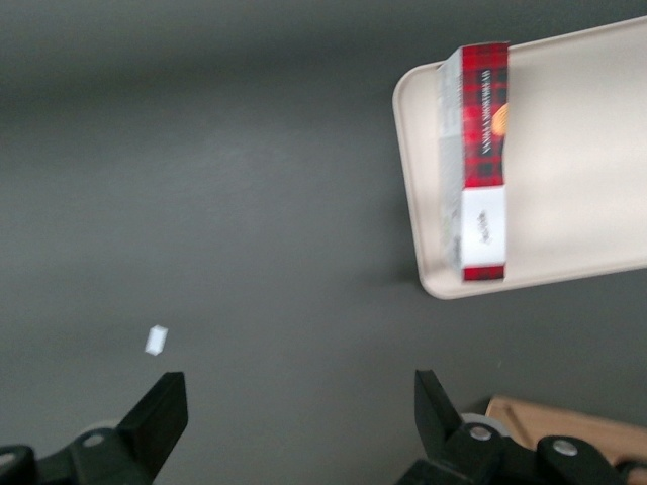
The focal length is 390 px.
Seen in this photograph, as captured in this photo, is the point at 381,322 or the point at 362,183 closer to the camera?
the point at 362,183

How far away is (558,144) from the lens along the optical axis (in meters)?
0.433

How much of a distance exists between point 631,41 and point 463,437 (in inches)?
19.26

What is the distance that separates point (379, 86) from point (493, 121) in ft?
0.428

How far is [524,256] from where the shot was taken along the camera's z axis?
18.18 inches

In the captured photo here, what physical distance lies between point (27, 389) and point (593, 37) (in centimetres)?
82.3

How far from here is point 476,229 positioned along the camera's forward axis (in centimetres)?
39.6

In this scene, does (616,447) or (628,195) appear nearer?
(628,195)

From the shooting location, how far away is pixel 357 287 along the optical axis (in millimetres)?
485

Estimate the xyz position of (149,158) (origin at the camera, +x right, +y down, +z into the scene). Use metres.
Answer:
(-0.210, -0.106, 0.462)

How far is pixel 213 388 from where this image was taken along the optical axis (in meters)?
0.529

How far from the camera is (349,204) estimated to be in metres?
0.462

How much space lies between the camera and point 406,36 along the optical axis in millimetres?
418

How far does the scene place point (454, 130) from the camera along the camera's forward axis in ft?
1.305

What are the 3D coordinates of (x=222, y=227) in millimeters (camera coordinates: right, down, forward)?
(-126, -24, 477)

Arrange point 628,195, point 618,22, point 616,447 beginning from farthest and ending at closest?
1. point 616,447
2. point 628,195
3. point 618,22

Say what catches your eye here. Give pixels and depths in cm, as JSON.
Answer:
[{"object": "slim dark-red plaid cookie box", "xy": [482, 163], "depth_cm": 38.1}, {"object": "large cream rectangular tray", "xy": [577, 152], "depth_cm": 43.3}]

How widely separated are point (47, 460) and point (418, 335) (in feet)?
1.436
